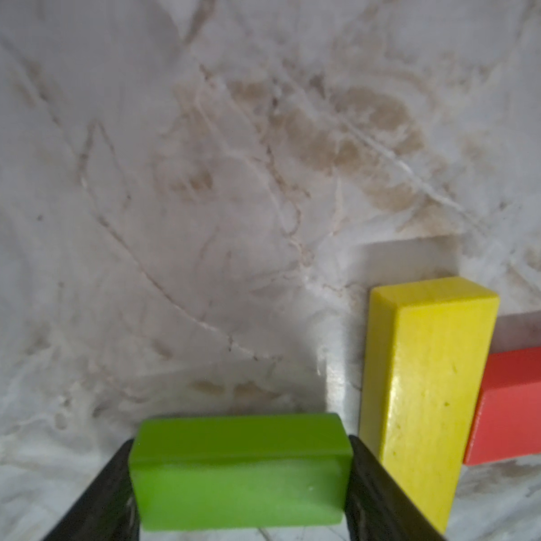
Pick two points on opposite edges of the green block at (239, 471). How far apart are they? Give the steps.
Physical size ≈ 5.9 cm
Edge pixels: (130, 475), (350, 468)
Apparent size = sqrt((350 - 130)^2 + (475 - 468)^2) = 220 px
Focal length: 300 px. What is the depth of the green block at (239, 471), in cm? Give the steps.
Depth = focal length * physical size / apparent size = 300 * 5.9 / 220 = 8.0 cm
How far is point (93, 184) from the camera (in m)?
0.07
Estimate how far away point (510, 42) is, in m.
0.07
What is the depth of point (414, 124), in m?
0.07
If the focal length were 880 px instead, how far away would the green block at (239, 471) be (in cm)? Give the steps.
Depth = focal length * physical size / apparent size = 880 * 5.9 / 220 = 23.6 cm
